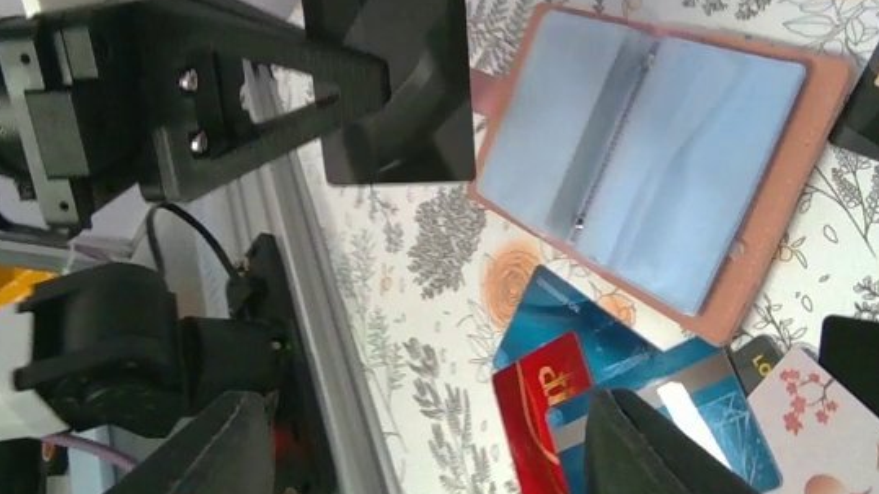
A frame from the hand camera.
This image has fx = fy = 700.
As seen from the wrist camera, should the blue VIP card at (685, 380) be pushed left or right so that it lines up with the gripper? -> Left.
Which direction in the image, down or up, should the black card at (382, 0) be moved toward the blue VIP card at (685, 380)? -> Down.
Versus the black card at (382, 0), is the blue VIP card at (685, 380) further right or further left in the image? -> Right.
